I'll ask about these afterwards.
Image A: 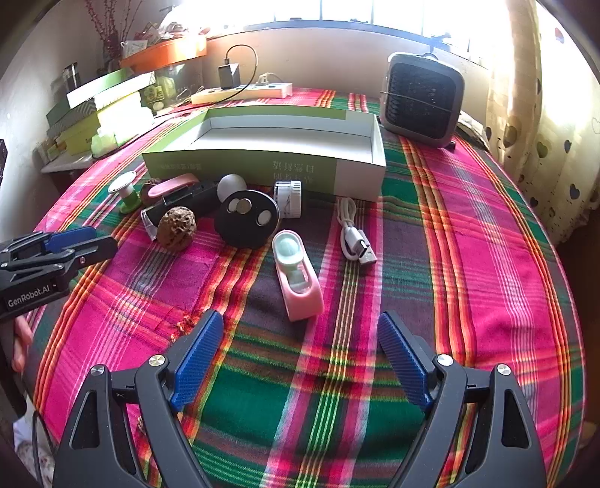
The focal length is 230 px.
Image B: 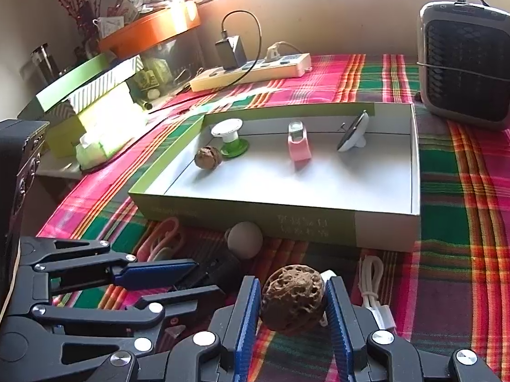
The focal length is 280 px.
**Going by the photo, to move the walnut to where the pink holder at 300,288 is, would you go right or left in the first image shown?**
right

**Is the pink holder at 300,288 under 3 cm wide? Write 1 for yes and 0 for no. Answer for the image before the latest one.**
1

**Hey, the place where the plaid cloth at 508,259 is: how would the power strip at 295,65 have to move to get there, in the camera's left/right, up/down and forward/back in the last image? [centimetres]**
13.7 to the right, 28.8 down and 29.6 back

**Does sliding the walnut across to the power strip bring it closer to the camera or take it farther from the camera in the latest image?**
farther

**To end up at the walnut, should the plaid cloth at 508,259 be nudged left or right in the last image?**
left

